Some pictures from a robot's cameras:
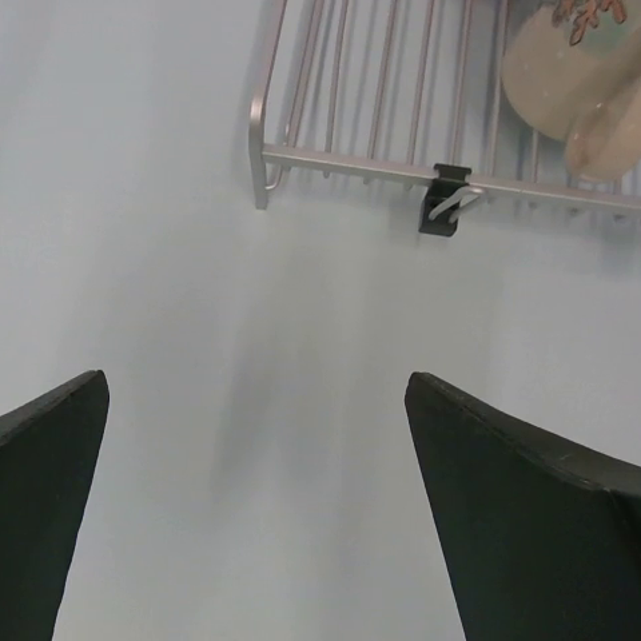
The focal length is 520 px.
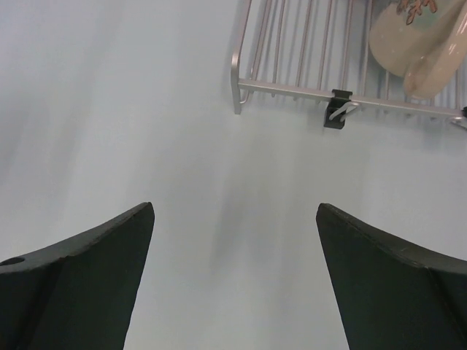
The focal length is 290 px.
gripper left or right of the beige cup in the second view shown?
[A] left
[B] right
A
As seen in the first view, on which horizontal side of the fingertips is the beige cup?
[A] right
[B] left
A
